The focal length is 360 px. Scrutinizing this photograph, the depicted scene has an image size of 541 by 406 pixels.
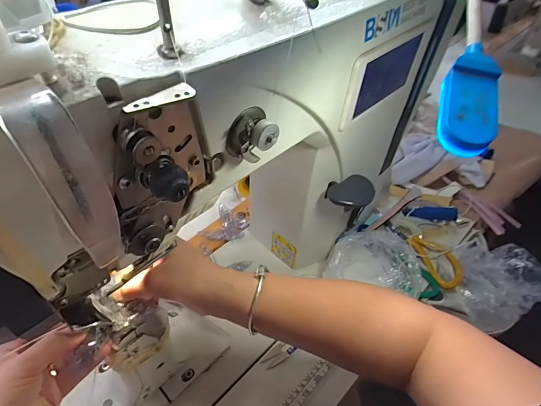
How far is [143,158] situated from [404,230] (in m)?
0.544

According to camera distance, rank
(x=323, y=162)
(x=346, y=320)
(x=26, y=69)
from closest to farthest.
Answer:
(x=26, y=69), (x=346, y=320), (x=323, y=162)

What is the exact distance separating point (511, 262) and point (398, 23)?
41.1 cm

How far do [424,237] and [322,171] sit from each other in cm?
29.2

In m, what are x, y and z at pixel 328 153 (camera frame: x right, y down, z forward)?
(0.066, -0.056, 0.406)

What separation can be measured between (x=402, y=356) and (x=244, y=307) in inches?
5.61

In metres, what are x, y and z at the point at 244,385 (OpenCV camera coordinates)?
(-0.035, 0.241, 0.471)

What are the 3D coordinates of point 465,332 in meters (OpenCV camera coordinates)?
(0.167, 0.111, 0.307)

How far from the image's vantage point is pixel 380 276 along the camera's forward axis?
1.786ft

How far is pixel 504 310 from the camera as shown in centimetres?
56.6

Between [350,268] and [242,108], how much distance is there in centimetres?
40.0

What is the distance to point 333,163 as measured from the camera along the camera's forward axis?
0.429 m

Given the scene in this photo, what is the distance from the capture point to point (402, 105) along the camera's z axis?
464 mm

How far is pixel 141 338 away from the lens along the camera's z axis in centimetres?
36.1

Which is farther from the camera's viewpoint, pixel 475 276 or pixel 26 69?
pixel 475 276

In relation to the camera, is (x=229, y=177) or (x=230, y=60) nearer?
(x=230, y=60)

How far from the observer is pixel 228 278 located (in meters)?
0.328

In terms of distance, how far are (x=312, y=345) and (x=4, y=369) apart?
0.243m

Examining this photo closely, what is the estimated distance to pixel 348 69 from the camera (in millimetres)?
314

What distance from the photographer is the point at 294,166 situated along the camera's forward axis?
0.442m

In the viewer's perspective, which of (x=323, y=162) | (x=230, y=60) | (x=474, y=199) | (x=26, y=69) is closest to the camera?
(x=26, y=69)

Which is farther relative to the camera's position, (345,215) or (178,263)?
(345,215)

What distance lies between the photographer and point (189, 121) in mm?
222
